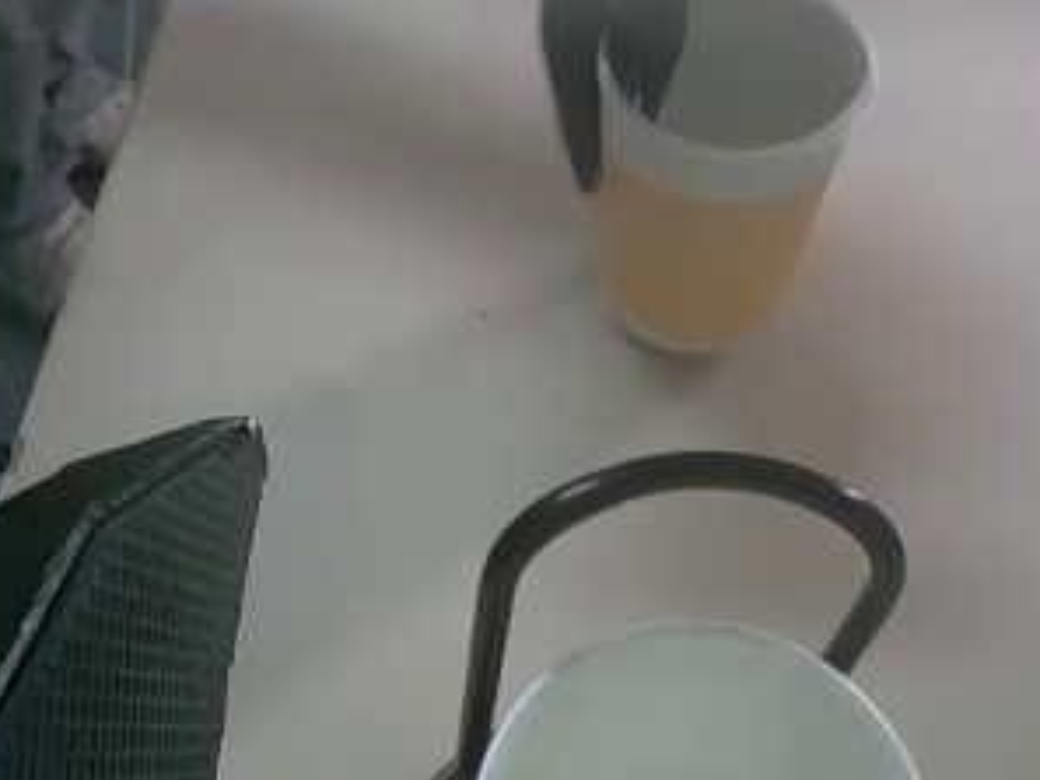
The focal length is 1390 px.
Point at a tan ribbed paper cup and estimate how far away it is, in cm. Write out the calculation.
Position in the image: (709, 201)
Endpoints: (602, 111), (822, 203)
Apparent size = √((822 - 602)² + (203 - 111)²) = 238 px
Actual size ≈ 6.1 cm
Distance from the camera = focal length · actual size / apparent size = 1390 · 6.1 / 238 = 35.6 cm
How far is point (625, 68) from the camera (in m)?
0.344
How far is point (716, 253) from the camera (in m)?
0.362
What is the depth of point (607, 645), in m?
0.227
